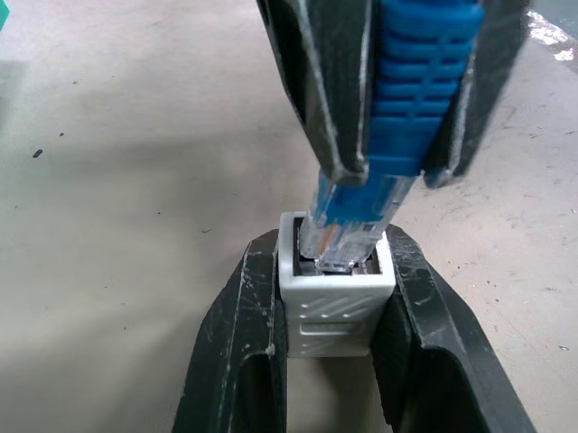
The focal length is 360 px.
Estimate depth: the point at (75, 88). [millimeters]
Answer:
160 millimeters, roughly.
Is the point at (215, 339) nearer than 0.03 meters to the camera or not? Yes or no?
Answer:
no
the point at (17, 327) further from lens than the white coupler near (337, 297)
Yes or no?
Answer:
yes
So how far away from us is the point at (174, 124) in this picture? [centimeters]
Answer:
About 14.3 centimeters from the camera.
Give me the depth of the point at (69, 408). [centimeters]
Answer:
Somewhere near 7.9 centimeters.
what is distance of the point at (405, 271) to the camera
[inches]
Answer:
Looks like 2.8 inches.
